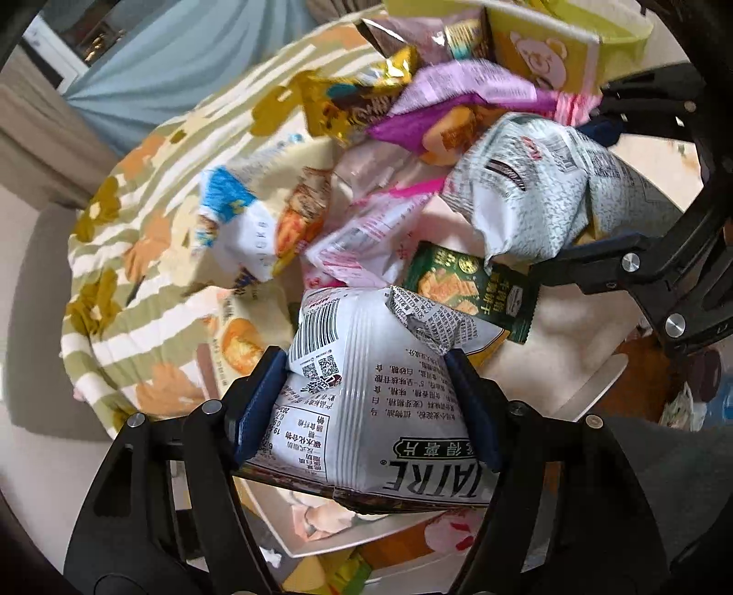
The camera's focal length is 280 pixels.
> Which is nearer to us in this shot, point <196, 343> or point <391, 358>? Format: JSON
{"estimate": "point <391, 358>"}
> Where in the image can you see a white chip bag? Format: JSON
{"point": [366, 412]}
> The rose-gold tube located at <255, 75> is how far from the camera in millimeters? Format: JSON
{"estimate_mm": null}
